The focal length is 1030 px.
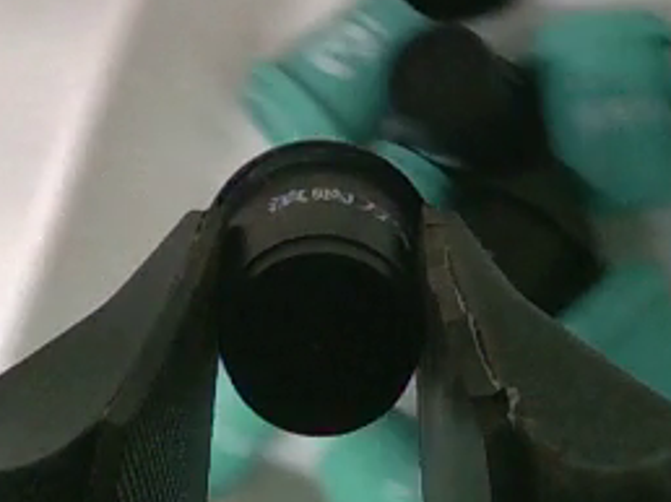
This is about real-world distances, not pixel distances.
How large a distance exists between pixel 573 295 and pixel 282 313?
119 millimetres

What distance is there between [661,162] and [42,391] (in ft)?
0.561

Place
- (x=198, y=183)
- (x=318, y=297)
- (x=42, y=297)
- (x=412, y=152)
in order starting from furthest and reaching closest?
(x=198, y=183), (x=412, y=152), (x=42, y=297), (x=318, y=297)

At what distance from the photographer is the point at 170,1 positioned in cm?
23.1

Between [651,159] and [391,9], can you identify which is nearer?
[651,159]

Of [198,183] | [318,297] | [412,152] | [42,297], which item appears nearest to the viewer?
[318,297]

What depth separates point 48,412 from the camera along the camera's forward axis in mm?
74

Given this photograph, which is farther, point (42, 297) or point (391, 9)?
point (391, 9)

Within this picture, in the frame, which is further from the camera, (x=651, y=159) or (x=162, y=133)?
(x=162, y=133)

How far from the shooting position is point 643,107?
0.220 meters

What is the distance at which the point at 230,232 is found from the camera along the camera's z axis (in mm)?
125

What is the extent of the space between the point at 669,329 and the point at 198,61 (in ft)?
0.406

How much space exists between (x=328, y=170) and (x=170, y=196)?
12.6 cm

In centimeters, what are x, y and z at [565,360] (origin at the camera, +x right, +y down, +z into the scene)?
(1.9, 0.9, 8.5)

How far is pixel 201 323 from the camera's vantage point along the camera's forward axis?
10.2 cm

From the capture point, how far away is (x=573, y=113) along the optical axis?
0.223 m

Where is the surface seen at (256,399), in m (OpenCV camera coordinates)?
(-0.006, 0.012, 0.084)

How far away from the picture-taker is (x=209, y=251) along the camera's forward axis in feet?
0.402

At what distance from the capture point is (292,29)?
274 mm

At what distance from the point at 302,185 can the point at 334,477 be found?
4.29 inches

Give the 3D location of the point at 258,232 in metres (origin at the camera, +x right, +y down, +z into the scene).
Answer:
(-0.009, -0.002, 0.120)

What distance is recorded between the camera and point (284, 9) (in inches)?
10.74

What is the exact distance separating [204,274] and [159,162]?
131 millimetres
